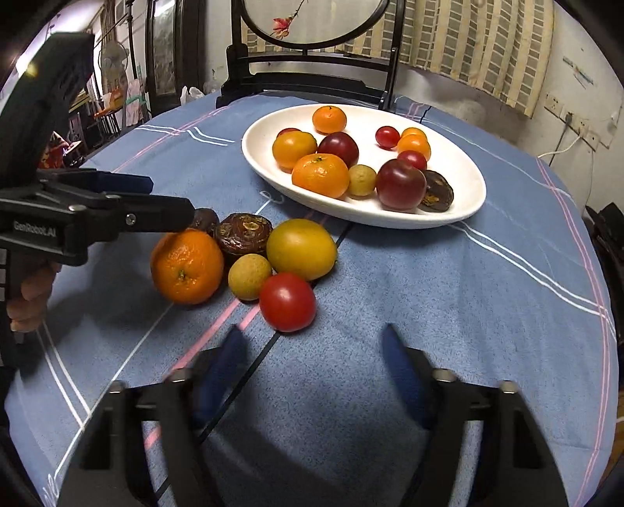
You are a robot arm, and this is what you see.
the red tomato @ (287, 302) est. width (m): 0.028
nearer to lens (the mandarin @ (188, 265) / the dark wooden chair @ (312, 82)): mandarin
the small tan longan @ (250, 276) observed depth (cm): 12.8
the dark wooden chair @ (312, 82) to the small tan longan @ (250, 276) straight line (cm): 43.5
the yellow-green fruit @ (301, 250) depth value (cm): 13.1
